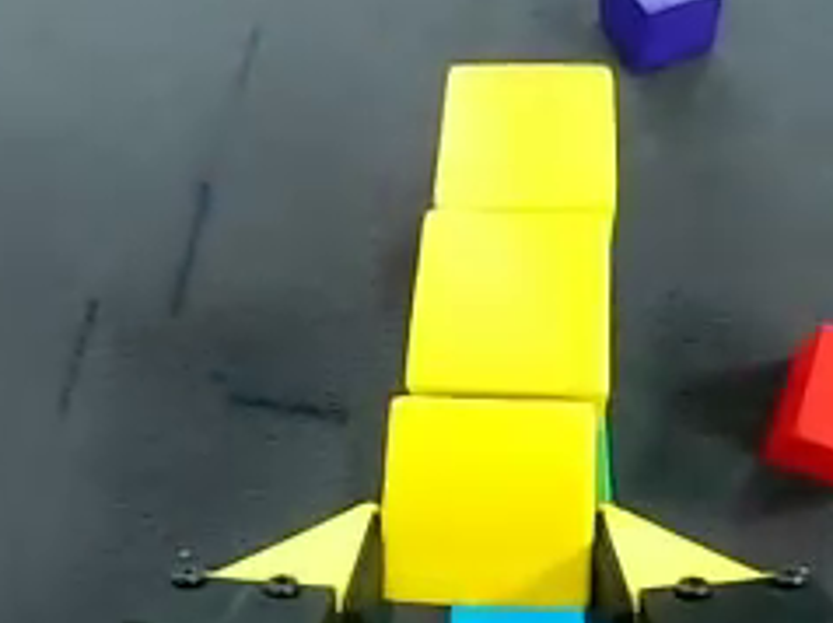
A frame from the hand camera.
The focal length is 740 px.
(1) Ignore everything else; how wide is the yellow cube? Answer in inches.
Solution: Width-wise, the yellow cube comes in at 1.2 inches.
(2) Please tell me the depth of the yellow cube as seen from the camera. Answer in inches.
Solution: The z-distance from the camera to the yellow cube is 4.0 inches.
